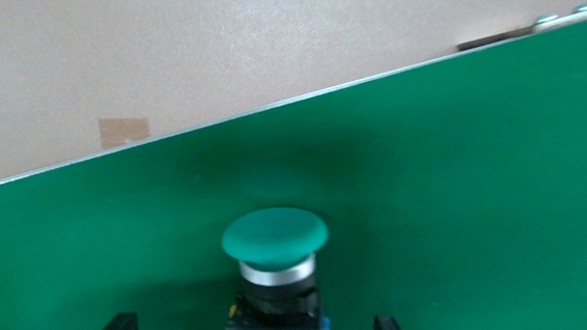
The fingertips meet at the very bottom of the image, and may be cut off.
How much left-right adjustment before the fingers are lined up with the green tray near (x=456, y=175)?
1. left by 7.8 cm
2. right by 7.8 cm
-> 2
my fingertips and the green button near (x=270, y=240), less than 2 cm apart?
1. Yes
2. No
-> 2
